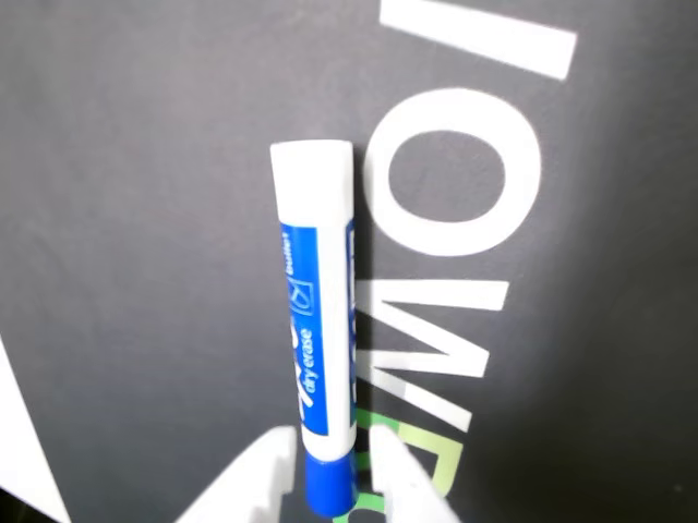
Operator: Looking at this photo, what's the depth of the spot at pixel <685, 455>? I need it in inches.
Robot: 3.7 in
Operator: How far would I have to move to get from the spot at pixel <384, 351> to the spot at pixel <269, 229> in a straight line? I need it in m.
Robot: 0.049 m
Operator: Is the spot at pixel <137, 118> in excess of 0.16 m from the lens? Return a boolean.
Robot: False
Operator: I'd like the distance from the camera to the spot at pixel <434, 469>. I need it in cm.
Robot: 12.4 cm
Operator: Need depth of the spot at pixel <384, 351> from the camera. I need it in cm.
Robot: 11.3 cm
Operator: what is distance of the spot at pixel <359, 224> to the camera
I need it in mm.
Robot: 100 mm
